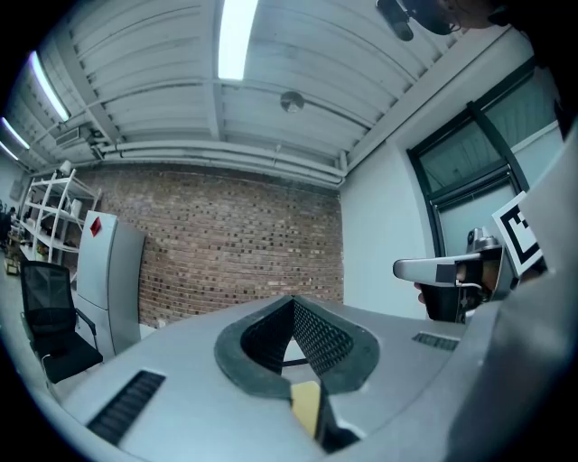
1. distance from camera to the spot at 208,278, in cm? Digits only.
126.7
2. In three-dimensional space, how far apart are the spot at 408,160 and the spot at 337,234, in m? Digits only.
1.279
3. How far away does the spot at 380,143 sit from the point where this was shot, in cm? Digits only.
128.8
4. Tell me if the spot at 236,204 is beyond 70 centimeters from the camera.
yes
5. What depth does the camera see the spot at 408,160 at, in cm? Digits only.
109.1
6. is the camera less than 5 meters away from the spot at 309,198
yes
